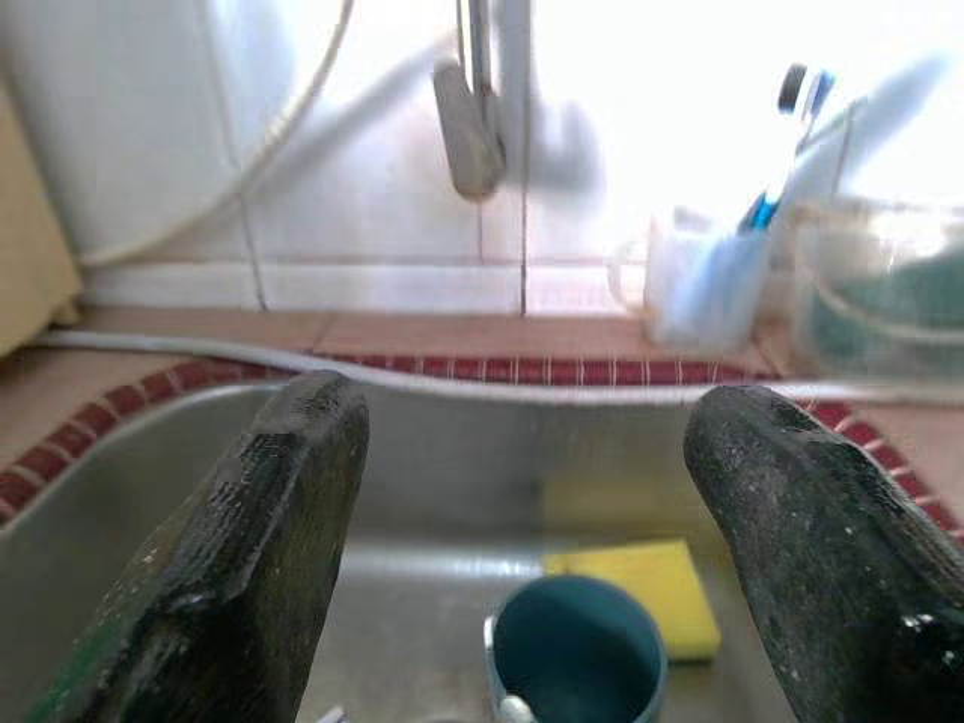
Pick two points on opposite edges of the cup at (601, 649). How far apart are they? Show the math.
Actual size ≈ 8.1 cm
Edge pixels: (485, 649), (665, 649)
Size in pixels = 665 - 485 = 180 px
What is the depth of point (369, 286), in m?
0.430
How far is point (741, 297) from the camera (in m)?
0.341
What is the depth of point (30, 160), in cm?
37.7
